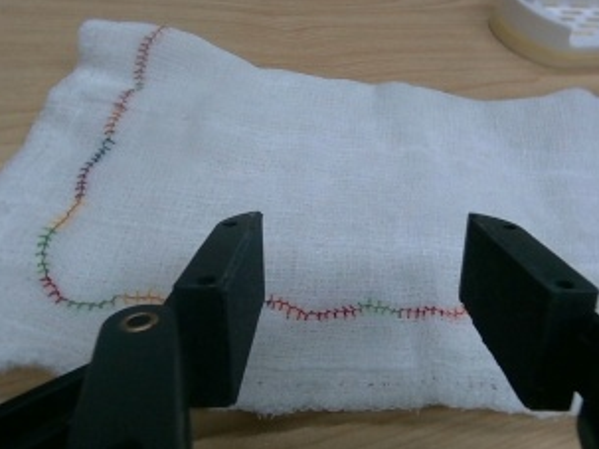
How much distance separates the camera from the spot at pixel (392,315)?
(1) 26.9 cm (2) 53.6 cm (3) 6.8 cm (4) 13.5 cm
4
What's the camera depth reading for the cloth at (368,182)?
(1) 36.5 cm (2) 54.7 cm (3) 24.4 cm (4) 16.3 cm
4
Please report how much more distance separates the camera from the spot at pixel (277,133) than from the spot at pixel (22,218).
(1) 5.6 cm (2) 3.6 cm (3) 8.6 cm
2
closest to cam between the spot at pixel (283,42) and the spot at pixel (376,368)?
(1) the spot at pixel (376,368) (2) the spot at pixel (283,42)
1
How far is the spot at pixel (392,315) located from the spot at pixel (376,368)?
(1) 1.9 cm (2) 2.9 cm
1
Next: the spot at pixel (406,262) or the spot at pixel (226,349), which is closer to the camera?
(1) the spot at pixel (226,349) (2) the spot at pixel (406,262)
1
